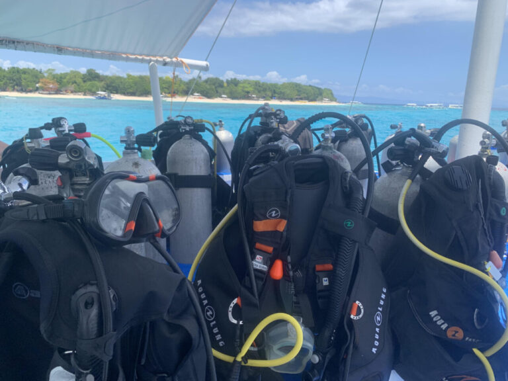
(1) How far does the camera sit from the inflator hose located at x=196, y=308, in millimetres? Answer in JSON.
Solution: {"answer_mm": 683}
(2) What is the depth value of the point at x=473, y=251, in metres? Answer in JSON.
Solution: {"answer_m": 0.946}
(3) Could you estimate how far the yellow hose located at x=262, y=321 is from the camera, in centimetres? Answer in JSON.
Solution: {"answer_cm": 86.9}
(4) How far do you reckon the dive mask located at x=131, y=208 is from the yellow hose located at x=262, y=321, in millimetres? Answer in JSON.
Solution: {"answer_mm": 441}
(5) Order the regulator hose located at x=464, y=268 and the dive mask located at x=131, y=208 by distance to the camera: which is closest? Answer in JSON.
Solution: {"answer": "dive mask"}
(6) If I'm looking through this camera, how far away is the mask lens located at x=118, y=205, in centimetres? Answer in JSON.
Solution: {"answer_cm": 60.2}
